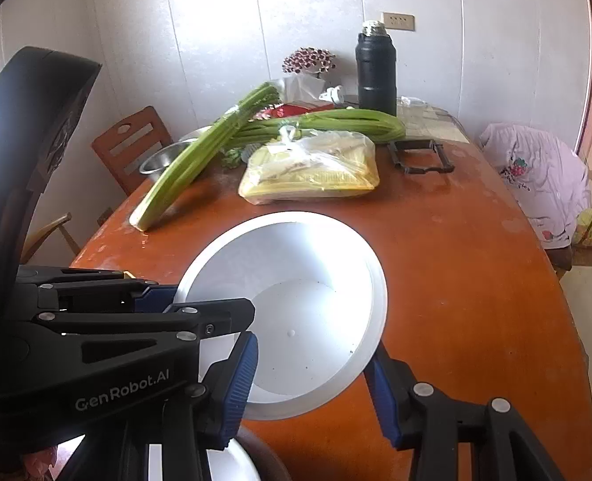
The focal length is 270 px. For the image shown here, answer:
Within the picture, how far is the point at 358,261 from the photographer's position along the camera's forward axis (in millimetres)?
127

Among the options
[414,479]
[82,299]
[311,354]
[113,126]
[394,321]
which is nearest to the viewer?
[414,479]

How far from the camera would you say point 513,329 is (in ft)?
0.67

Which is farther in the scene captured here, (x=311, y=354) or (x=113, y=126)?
(x=113, y=126)

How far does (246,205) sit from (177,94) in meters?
1.02

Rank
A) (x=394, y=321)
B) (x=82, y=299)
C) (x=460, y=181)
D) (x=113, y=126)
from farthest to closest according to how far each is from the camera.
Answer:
(x=113, y=126)
(x=460, y=181)
(x=394, y=321)
(x=82, y=299)

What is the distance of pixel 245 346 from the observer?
0.10 m

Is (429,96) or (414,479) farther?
(429,96)

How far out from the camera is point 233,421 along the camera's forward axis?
72mm

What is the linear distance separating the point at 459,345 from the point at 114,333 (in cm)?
26.7

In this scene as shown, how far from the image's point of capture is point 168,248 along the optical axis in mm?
389

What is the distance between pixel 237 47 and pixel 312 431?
1.23 meters

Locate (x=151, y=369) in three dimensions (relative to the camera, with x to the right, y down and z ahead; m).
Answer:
(-0.040, 0.034, 0.061)

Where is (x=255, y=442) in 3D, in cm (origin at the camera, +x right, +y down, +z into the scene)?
(-2.9, 13.3, 14.2)

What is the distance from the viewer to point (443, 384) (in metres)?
0.19

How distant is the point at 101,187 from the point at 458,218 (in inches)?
57.44

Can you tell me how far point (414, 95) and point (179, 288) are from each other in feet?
3.72

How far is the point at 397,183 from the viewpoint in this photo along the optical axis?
0.43 meters

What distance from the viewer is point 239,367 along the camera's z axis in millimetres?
89

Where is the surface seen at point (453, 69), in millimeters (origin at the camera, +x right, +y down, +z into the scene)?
(606, -710, 790)

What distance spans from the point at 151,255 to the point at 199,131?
0.43 metres

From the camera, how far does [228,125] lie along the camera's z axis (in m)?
0.49
